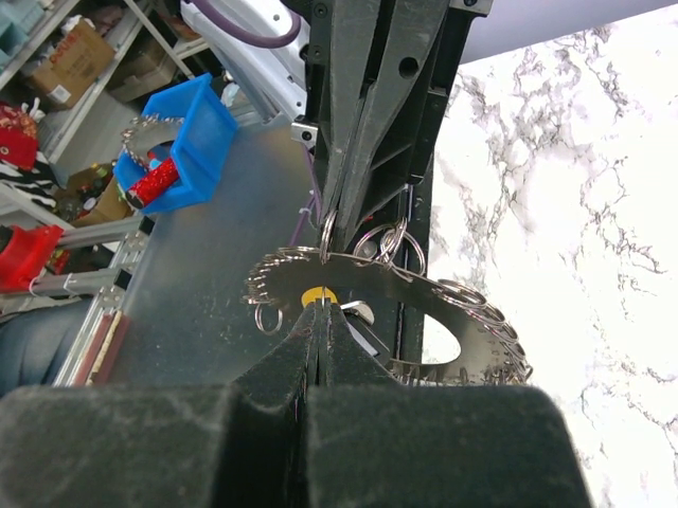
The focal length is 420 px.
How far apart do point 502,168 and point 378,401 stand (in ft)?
1.786

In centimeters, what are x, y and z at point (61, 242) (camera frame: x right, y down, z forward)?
(-60.5, -2.9, 89.0)

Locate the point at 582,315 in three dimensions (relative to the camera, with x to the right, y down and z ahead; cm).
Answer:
(23.1, 5.7, 39.6)

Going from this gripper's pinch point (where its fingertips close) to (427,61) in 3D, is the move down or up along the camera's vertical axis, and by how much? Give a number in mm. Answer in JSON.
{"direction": "up", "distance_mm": 107}

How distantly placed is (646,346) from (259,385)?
0.404 meters

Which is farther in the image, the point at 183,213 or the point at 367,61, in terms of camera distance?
the point at 183,213

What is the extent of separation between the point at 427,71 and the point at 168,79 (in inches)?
105.55

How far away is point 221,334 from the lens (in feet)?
1.906

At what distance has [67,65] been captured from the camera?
189.3 centimetres

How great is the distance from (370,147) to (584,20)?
0.622 metres

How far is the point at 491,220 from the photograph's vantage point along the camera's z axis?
492 mm

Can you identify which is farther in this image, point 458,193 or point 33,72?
point 33,72

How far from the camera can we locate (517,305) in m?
0.428

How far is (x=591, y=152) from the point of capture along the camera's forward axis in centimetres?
48.1

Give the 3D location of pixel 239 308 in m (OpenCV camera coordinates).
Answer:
(-0.145, 0.074, 0.591)

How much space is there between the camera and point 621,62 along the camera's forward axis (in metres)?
0.528

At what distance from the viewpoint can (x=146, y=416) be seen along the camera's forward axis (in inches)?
1.29

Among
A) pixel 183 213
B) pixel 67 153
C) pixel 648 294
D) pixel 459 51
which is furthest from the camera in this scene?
pixel 67 153

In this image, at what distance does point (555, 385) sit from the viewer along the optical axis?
1.233 ft

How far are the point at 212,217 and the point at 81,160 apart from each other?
2.027 metres

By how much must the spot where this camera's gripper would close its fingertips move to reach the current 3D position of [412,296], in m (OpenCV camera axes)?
(0.035, -0.003, 0.021)

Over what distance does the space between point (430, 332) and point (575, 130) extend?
1.013 ft

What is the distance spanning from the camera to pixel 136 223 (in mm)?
789

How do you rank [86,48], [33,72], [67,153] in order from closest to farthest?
[33,72]
[86,48]
[67,153]

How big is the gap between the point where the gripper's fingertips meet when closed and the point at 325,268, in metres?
0.028

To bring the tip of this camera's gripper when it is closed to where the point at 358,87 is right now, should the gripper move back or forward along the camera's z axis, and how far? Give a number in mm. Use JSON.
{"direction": "forward", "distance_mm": 24}
